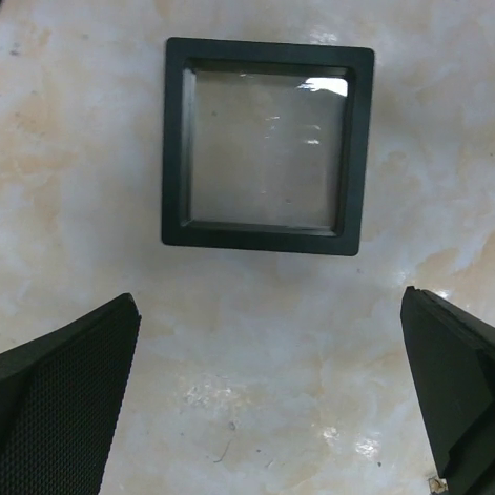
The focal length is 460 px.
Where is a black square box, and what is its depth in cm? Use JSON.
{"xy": [217, 56], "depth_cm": 14.8}
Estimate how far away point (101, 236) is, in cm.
17.9
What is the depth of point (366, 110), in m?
0.153
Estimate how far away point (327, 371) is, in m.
0.189
